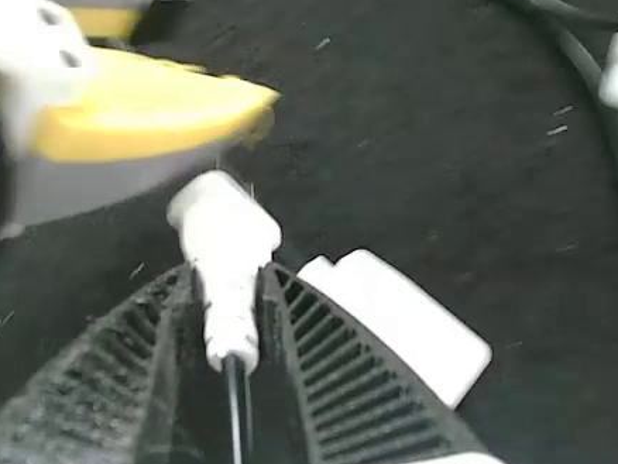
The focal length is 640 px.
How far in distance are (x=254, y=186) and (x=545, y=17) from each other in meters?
0.132

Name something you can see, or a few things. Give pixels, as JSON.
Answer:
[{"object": "white plug", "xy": [222, 222]}]

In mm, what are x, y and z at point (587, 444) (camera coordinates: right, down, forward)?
(81, 62, 197)

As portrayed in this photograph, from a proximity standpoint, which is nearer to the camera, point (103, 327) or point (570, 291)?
point (103, 327)

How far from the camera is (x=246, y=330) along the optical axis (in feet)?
0.387

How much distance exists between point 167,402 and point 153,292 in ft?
0.078

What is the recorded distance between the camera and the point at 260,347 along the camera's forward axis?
0.121 m

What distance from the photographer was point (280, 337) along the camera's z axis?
0.110 m

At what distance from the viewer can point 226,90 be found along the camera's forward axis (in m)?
0.136

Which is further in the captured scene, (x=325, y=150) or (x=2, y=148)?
(x=325, y=150)

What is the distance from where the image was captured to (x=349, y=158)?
223 millimetres

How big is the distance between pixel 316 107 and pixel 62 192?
13.8 cm

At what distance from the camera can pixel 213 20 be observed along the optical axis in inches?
9.33

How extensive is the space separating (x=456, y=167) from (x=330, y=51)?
6.3 cm

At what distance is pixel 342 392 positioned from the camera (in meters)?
0.094

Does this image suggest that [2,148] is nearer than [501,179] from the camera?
Yes

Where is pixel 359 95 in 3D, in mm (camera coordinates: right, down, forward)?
(18, -50, 231)

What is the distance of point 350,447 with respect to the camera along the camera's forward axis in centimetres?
8.6
